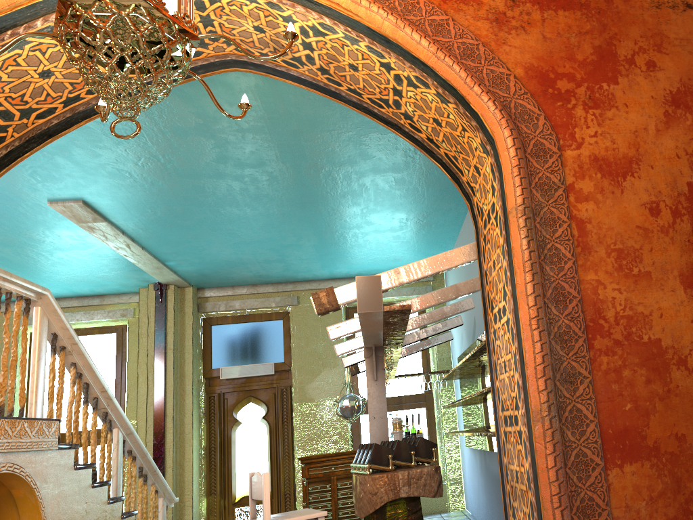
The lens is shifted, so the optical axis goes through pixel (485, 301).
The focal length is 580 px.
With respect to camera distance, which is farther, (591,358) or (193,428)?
(193,428)

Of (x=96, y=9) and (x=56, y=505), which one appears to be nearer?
(x=96, y=9)

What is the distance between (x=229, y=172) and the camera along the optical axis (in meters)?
6.18

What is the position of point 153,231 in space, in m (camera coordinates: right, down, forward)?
(-4.36, -0.91, 7.55)

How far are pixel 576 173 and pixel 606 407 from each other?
4.57 feet

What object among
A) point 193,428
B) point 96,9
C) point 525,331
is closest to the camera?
point 96,9

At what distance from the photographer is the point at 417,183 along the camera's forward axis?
23.1 ft

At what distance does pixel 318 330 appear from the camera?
1064cm

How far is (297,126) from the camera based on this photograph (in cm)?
545

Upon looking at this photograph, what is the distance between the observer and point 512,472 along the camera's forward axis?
3.71 m

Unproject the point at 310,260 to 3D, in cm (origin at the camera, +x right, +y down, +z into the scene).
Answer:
(-290, -68, 954)

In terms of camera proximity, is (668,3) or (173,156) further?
(173,156)

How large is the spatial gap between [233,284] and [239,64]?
6.75 m

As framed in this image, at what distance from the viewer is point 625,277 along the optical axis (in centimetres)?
338

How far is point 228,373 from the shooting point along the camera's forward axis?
33.7ft

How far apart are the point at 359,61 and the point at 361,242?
5189mm

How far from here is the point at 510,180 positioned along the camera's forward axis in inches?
131

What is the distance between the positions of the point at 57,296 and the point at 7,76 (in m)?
7.87

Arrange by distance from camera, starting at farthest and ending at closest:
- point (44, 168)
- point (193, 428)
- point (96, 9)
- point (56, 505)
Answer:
1. point (193, 428)
2. point (44, 168)
3. point (56, 505)
4. point (96, 9)

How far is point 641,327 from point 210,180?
517 cm

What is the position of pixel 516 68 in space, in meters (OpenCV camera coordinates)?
(0.16, -1.44, 3.56)

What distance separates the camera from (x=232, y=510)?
993cm

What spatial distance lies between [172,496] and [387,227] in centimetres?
461
